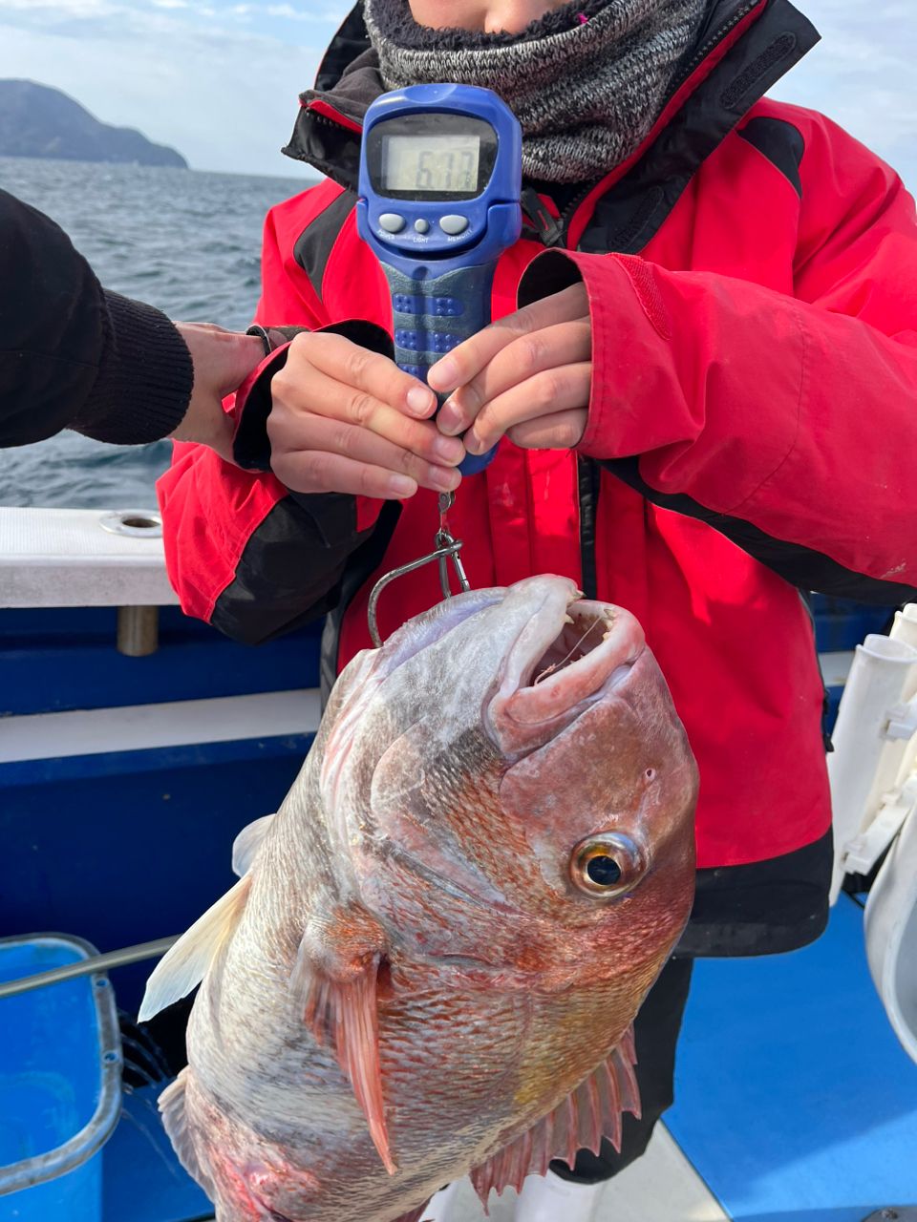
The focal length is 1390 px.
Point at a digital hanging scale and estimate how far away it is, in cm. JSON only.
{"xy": [437, 213], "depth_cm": 57.5}
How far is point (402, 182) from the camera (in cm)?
58.7
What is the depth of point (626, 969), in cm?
62.6
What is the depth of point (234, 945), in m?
0.69
